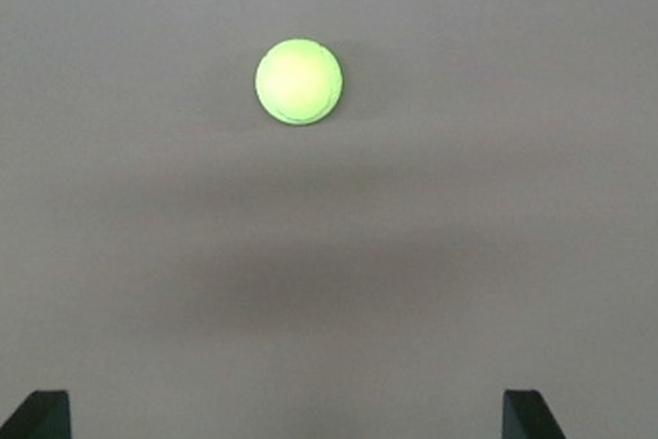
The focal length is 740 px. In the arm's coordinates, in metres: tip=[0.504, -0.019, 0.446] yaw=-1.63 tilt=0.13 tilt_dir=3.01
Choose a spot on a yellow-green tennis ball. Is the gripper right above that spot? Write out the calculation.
Yellow-green tennis ball: at (297, 70)
Spot straight below the gripper: (325, 93)
Gap right in the picture ~ -0.020 m
Gap up in the picture ~ 0.018 m
Picture right, in the arm's axes = (cos(yaw), sin(yaw)) = (cos(-1.63), sin(-1.63)) = (-0.059, -0.998)
Picture up, in the arm's axes = (-sin(yaw), cos(yaw)) = (0.998, -0.059)
Move = gap right * picture right + gap up * picture up = -0.020 * (-0.059, -0.998) + 0.018 * (0.998, -0.059) = (0.019, 0.019) m
Goal = tip + move = (0.504, -0.019) + (0.019, 0.019) = (0.523, 0.000) m
Length of the move = sqrt(0.019**2 + 0.019**2) = 0.027 m
Lined up (within 0.02 m)? 0.027 >= 0.02, so no
